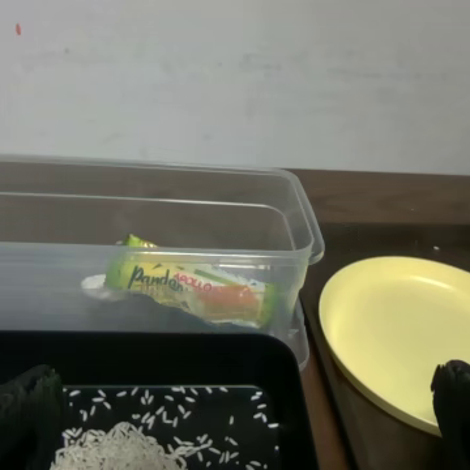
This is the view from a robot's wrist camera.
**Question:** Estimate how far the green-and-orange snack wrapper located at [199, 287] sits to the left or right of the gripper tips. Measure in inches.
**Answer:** 1.1 left

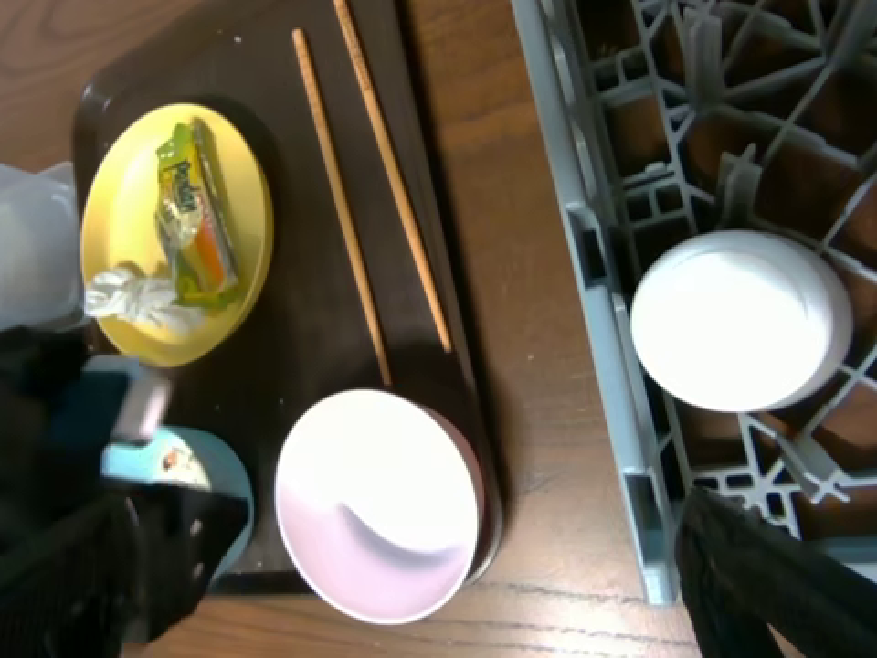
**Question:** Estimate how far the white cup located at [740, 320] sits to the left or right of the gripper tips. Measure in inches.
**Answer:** 4.4 right

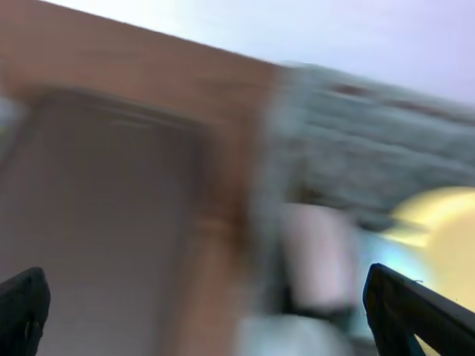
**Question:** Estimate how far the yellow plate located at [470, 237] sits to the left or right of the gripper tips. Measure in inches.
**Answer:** 12.7 right

